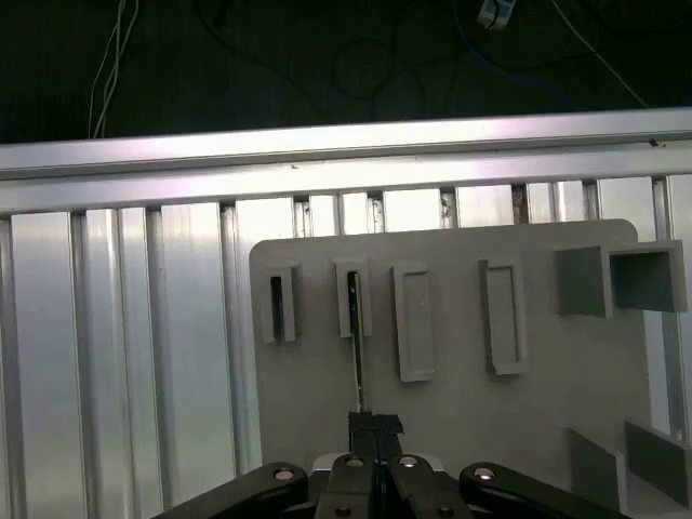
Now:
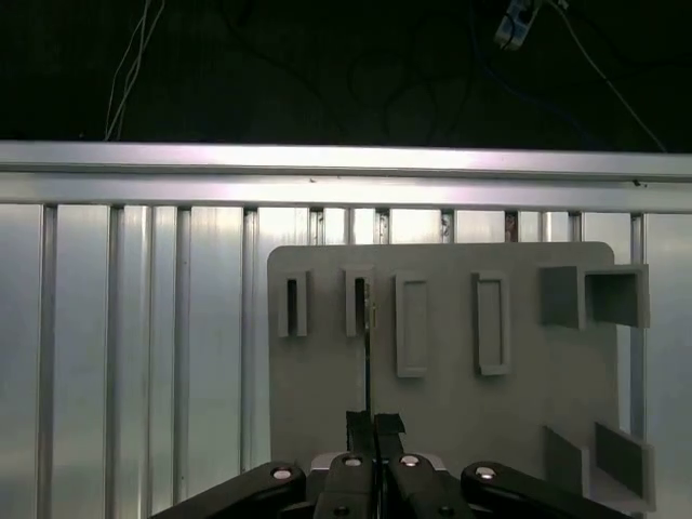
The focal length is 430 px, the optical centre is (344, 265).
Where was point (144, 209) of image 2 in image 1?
[108, 212]
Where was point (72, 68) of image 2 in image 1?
[49, 81]
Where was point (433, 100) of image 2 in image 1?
[420, 87]
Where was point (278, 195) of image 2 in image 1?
[257, 186]
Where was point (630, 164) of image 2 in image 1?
[646, 124]
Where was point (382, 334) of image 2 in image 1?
[383, 333]
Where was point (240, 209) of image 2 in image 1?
[216, 204]
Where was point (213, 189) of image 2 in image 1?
[185, 185]
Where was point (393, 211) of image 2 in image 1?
[386, 194]
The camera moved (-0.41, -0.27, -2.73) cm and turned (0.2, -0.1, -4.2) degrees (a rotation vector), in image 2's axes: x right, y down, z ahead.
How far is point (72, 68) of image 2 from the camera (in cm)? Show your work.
Same point in image 1: (49, 81)
Lens distortion: small
With the camera's turn undone = (49, 81) rotated by (-0.2, 0.1, 4.2) degrees = (65, 62)
Disparity in x = 65 - 72 = -7 px, too small to triangulate
Depth: about 108.8 cm
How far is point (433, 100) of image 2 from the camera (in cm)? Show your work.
Same point in image 1: (420, 87)
Lens distortion: small
With the camera's turn undone = (420, 87) rotated by (-0.2, 0.1, 4.2) degrees = (433, 95)
Disparity in y = 95 - 100 = -5 px, too small to triangulate
Depth: about 109.9 cm
